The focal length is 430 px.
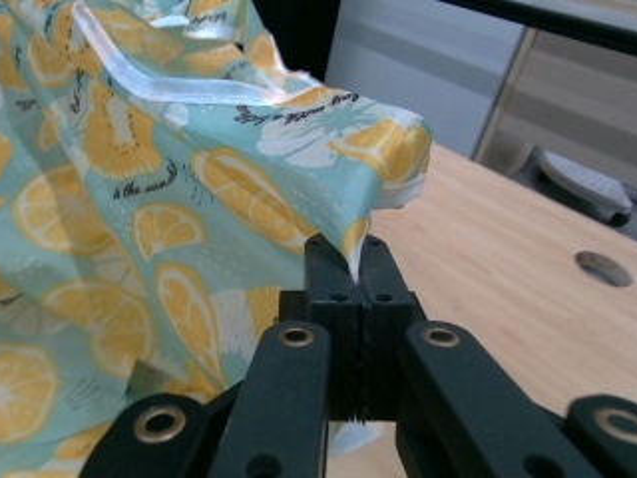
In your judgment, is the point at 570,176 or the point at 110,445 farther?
the point at 570,176

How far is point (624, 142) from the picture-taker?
121.6cm

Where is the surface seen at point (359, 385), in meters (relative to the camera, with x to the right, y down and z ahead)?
(0.008, 0.028, 0.083)

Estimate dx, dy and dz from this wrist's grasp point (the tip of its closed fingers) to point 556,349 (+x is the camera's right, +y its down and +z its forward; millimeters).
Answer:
(165, 73, 202)

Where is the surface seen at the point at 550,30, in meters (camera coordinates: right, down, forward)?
(0.507, -0.455, 0.957)

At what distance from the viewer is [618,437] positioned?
0.173 ft

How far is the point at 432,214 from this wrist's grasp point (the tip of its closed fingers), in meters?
0.341

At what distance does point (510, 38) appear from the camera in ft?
4.219

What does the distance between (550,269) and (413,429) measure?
0.372 meters

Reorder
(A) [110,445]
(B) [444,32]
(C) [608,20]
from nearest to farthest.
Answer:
(A) [110,445] < (C) [608,20] < (B) [444,32]

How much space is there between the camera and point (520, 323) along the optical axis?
1.081 ft

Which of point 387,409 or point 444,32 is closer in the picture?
point 387,409

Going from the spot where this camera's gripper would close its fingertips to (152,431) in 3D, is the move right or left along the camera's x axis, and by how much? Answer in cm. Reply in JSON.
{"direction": "left", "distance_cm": 2.7}

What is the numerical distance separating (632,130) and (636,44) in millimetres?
402

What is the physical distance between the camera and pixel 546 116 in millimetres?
1322

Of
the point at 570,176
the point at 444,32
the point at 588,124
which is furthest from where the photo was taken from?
the point at 570,176

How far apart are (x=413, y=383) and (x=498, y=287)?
321 millimetres

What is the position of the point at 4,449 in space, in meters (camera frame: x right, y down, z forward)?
(-0.136, 0.091, 0.181)

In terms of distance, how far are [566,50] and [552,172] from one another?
667 mm

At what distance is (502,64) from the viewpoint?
132.6 centimetres

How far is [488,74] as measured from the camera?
1366mm

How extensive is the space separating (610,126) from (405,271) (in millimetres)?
1191

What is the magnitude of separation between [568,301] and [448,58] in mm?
1267

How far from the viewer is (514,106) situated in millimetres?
1373

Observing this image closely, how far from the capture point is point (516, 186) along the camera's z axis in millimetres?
511

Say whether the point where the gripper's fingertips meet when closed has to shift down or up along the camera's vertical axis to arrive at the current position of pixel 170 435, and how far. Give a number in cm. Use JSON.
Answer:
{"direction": "down", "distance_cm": 1.8}

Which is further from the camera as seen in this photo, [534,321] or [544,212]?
[544,212]
